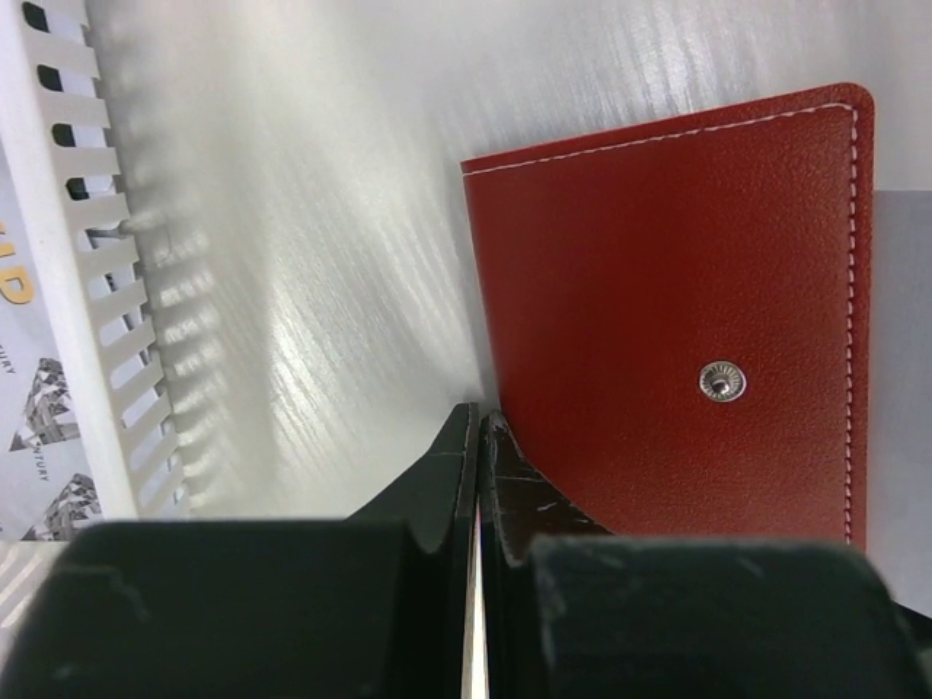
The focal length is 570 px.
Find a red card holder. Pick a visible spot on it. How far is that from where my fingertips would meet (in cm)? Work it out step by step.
Where the fingertips would meet: at (477, 424), depth ≈ 14.9 cm
Red card holder: at (661, 251), depth ≈ 11.9 cm
Forward = object depth - fingertip depth = 11.9 - 14.9 = -3.0 cm
Right of the fingertips ≈ 3.9 cm
Down from the fingertips ≈ -4.0 cm
Distance = √(forward² + right² + down²) = √((-3.0)² + 3.9² + (-4.0)²) = 6.3 cm
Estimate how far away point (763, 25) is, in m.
0.121
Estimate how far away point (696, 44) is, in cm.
12.2
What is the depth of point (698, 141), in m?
0.112
